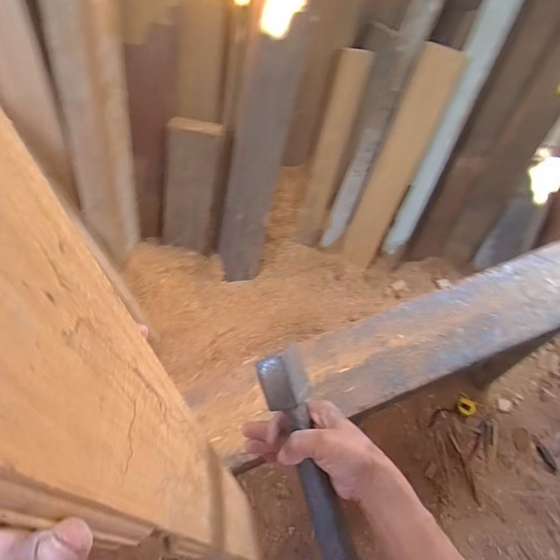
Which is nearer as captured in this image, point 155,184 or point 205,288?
point 155,184

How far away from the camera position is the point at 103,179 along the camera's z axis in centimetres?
85.9

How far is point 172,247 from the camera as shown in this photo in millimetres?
1097

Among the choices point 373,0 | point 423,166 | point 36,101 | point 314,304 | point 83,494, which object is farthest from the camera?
point 314,304

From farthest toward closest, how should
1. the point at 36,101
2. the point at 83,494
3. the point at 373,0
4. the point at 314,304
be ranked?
the point at 314,304, the point at 373,0, the point at 36,101, the point at 83,494

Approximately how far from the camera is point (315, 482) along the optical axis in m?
0.412

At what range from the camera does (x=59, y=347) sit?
14.9cm

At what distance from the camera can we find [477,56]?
0.952 m

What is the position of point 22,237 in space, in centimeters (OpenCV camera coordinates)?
(-8.7, -1.4, 13.2)

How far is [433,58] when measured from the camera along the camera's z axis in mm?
1002

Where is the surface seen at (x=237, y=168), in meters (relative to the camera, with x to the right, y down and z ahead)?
(-0.108, -0.285, 0.998)

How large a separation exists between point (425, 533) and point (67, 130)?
3.037 feet

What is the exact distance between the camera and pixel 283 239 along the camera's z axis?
1.260 m

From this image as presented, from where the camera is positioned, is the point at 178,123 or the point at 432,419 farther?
the point at 432,419

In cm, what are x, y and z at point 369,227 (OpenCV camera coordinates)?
(29.9, -17.6, 131.6)

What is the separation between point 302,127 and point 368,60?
0.224 metres

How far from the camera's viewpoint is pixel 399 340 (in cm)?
84.5

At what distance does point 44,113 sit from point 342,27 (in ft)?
2.296

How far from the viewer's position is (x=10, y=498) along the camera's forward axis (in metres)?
0.124

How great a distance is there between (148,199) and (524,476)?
1.454 m

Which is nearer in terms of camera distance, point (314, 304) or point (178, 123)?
point (178, 123)

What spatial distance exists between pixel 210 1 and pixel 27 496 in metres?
0.923

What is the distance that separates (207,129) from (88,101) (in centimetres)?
25.7
